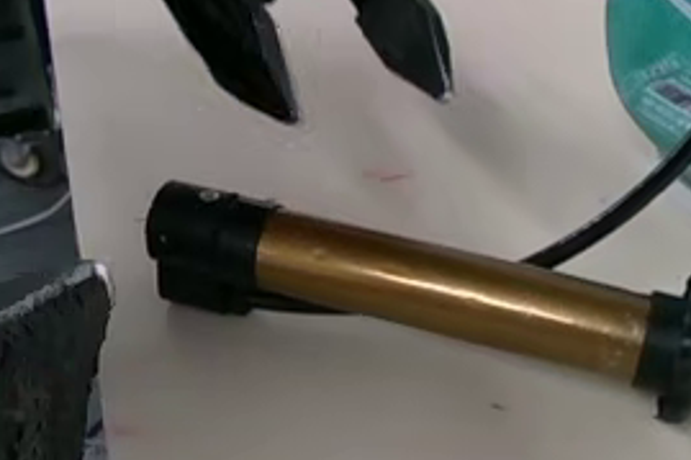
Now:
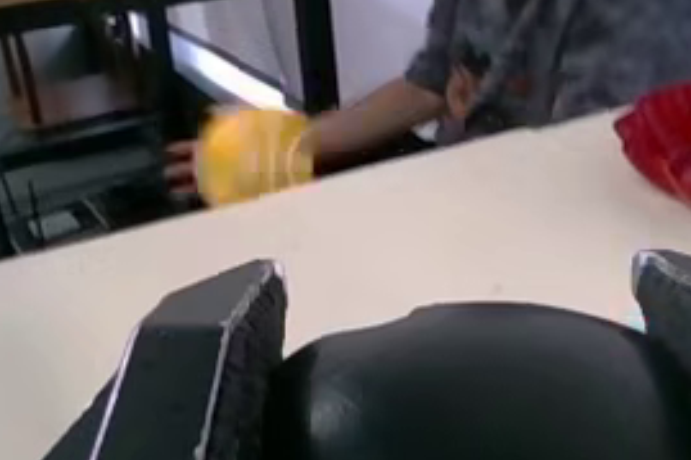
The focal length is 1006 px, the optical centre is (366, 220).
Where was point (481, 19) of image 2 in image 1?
out of view
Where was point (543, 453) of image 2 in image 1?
moved
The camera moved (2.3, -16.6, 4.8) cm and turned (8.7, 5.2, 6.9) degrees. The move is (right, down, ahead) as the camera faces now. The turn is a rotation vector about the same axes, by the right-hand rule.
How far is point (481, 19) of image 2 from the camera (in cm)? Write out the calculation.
In image 1: out of view, so can't triangulate
Depth ~ 139.3 cm
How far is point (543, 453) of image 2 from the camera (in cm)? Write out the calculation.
In image 1: it moved, so can't triangulate
Depth ~ 7.2 cm
